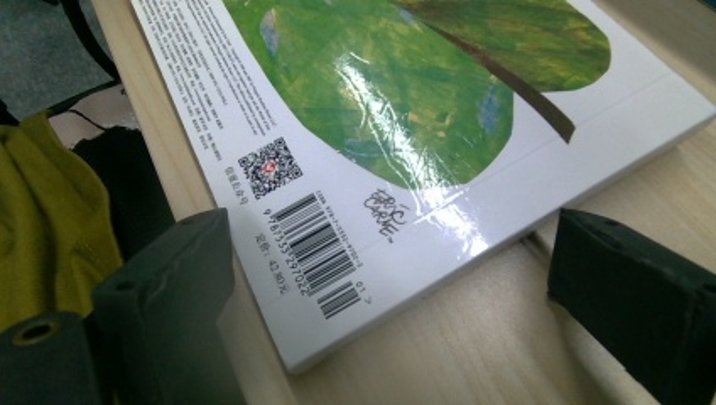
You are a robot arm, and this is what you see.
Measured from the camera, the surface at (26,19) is 1.31 m away.
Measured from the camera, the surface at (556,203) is 0.09 m away.
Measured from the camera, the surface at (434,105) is 0.10 m away.
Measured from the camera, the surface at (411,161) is 0.09 m away.
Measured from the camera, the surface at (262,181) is 0.10 m away.
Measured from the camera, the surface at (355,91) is 0.10 m away.
